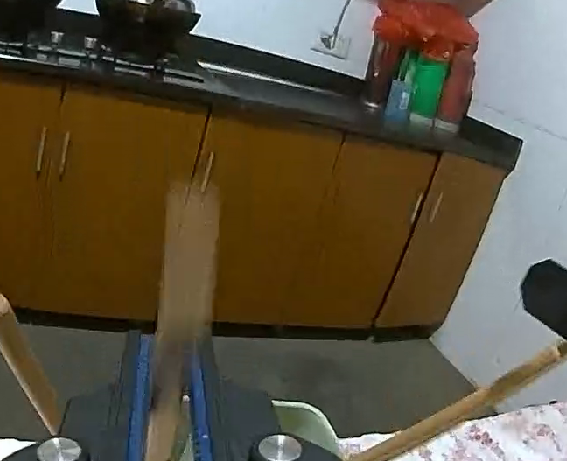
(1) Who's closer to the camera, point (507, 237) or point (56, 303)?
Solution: point (56, 303)
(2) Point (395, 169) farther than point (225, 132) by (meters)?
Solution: 0.28 metres
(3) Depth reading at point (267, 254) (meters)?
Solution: 1.64 metres
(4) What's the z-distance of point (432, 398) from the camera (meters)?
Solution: 1.79 metres
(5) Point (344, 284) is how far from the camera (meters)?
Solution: 1.82 metres
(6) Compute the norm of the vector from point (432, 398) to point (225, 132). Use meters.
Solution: 1.15 metres
